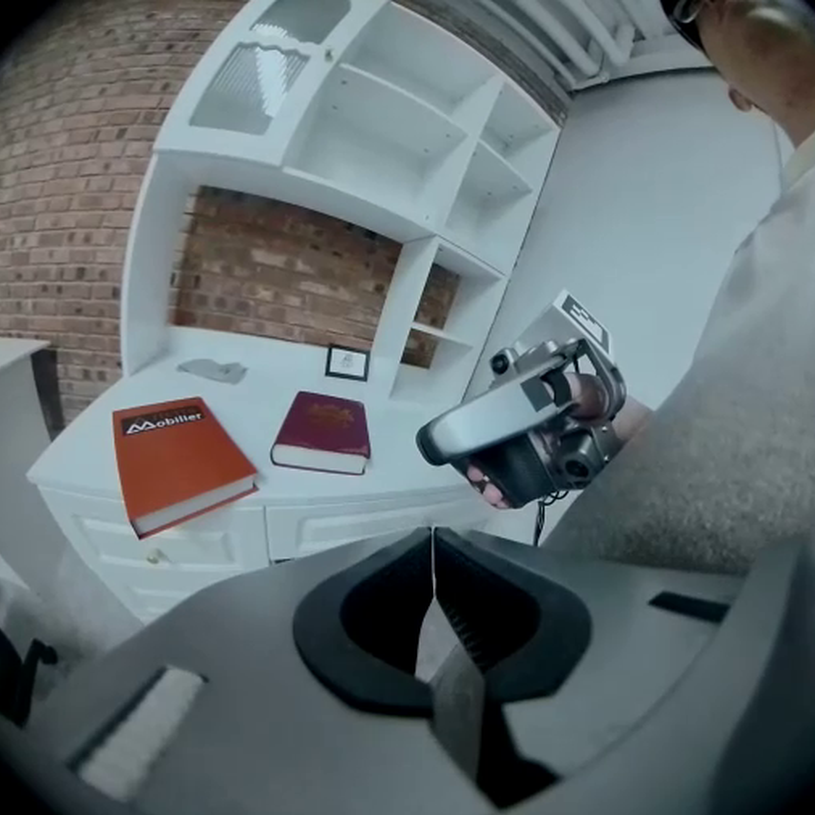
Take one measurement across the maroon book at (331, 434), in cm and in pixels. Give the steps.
Physical size ≈ 15.4 cm
Endpoints: (281, 427), (367, 439)
Size in the image = √((367 - 281)² + (439 - 427)²) = 87 px
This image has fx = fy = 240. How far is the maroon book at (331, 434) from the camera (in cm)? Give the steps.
Depth = focal length · physical size / size in the image = 240 · 15.4 / 87 = 42.5 cm
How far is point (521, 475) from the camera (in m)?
0.168
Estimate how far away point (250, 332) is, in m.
0.713
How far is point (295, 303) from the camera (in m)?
0.747
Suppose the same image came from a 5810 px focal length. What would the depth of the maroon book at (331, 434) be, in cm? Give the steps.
Depth = focal length · physical size / size in the image = 5810 · 15.4 / 87 = 1028.4 cm
